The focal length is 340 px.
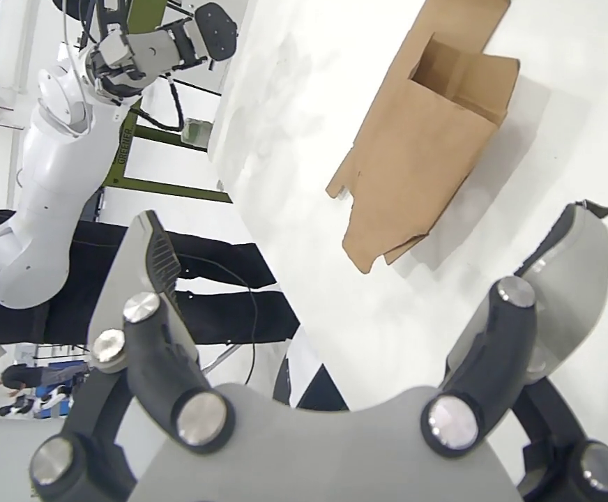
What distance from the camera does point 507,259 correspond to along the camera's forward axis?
20.6cm

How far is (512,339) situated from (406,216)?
15.9 centimetres

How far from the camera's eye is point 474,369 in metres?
0.067

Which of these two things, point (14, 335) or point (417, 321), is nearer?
point (417, 321)

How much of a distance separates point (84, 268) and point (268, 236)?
0.635 m

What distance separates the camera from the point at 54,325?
81.3 centimetres

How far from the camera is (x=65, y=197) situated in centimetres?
49.7

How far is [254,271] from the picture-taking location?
120.1 cm

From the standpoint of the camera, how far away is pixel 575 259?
7.2cm

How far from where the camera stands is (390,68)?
11.07 inches

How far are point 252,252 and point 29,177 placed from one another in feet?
2.594

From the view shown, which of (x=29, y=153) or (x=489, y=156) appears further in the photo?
(x=29, y=153)

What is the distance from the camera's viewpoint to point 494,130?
6.60 inches

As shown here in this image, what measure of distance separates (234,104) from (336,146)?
335 mm

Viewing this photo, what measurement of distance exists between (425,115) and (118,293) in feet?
0.647

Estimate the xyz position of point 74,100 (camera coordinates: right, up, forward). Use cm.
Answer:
(-28.1, 18.1, 40.1)

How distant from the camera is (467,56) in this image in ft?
0.684

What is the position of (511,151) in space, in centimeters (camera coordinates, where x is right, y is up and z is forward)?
(13.6, 6.4, 19.7)

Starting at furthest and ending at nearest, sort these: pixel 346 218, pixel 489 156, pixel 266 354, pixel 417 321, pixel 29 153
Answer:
pixel 266 354 > pixel 29 153 > pixel 346 218 > pixel 417 321 > pixel 489 156

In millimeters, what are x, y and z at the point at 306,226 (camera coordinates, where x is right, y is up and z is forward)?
(2, 30, 404)

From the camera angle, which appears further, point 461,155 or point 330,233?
point 330,233

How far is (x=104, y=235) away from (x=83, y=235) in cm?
5.2

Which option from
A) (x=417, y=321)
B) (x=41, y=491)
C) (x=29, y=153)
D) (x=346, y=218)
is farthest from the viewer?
(x=29, y=153)
